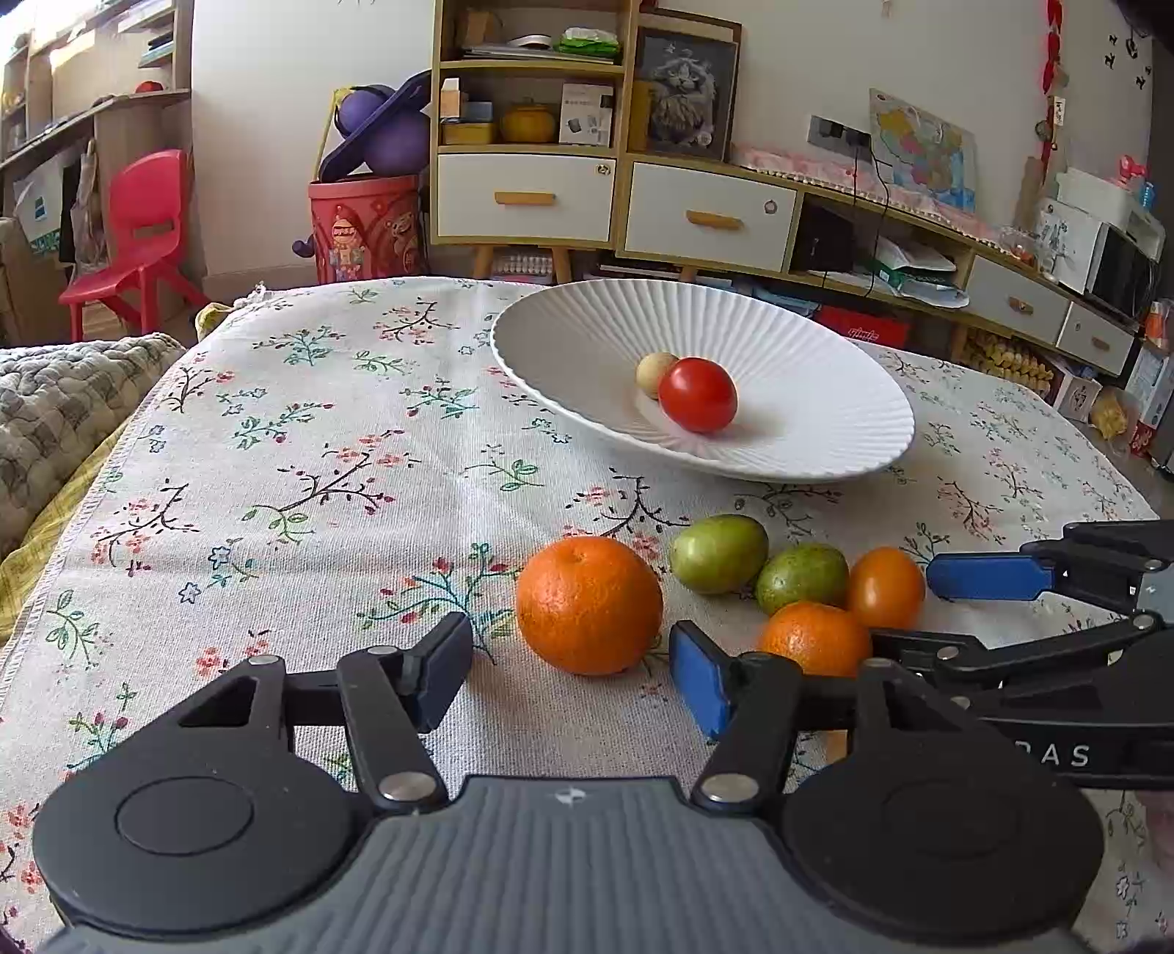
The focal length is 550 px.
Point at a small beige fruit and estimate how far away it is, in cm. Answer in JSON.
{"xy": [654, 373], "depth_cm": 26.5}
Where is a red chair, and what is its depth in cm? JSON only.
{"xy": [140, 235], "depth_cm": 88.8}
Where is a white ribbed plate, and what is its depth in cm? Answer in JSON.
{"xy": [808, 353], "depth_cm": 29.2}
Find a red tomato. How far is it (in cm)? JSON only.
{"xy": [698, 395], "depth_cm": 24.0}
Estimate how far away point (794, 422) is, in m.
0.257
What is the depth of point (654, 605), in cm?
14.9
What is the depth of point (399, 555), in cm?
18.2
